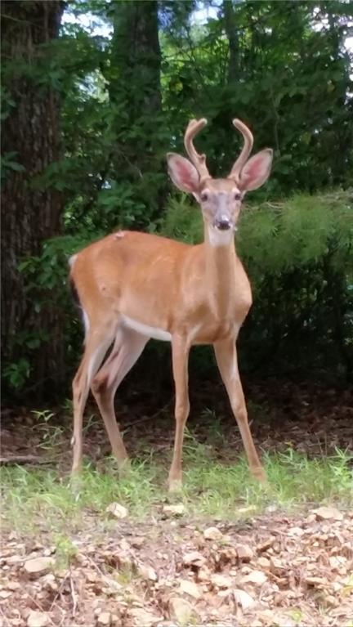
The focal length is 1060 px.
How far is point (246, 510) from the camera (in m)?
4.863
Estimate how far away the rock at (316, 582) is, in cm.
430.9
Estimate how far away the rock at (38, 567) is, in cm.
414.1
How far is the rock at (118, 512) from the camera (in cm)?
486.7
